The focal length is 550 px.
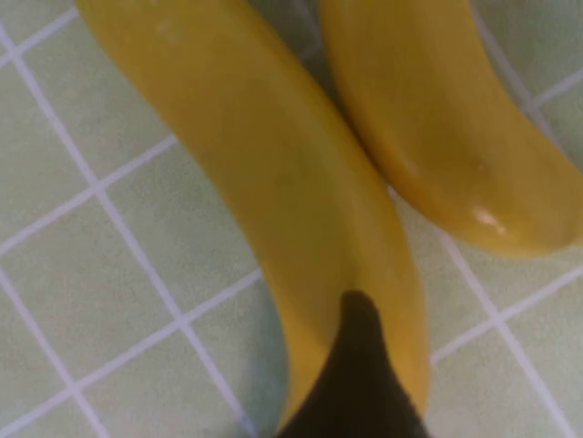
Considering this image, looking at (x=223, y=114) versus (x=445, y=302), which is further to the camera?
(x=445, y=302)

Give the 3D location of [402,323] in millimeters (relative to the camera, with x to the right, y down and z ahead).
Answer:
(28, 23, 131)

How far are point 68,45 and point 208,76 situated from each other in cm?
6.4

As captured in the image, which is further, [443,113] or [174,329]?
[174,329]

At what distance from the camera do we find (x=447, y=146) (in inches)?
5.08

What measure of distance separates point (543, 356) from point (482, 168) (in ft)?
0.235

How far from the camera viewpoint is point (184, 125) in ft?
0.441

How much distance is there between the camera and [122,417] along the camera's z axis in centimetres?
17.1

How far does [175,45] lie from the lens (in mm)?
128

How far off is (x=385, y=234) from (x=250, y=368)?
66 millimetres

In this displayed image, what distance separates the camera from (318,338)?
0.445 feet

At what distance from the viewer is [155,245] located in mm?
168

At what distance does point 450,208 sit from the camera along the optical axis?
13.3cm

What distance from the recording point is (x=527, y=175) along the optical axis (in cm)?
13.1

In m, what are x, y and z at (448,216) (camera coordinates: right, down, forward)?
(0.041, -0.002, 0.135)

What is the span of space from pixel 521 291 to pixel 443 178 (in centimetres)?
5.6

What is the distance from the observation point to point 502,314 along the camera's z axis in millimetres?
165

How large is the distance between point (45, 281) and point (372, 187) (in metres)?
0.105

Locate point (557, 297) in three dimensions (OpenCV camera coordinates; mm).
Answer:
(82, 21, 164)

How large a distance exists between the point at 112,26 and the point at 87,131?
43mm

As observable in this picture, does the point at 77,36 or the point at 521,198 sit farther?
the point at 77,36
